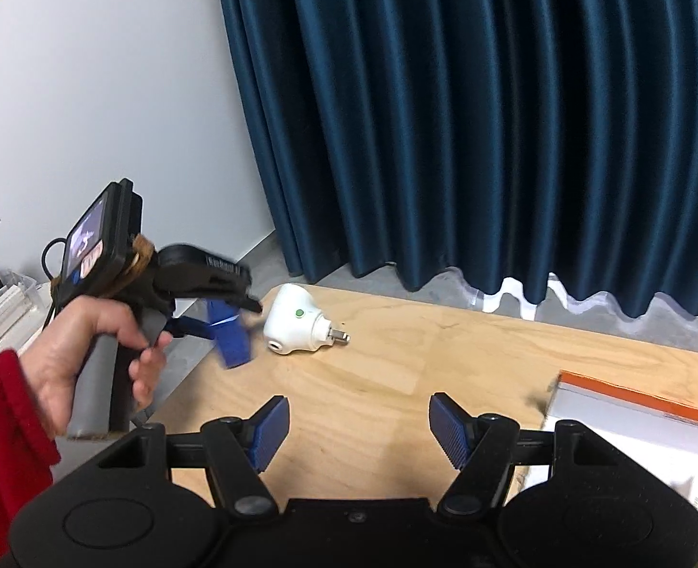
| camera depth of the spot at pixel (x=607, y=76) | 476 mm |
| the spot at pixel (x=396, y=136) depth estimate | 731 mm |
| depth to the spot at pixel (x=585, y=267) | 701 mm |
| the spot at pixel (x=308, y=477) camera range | 224 mm |
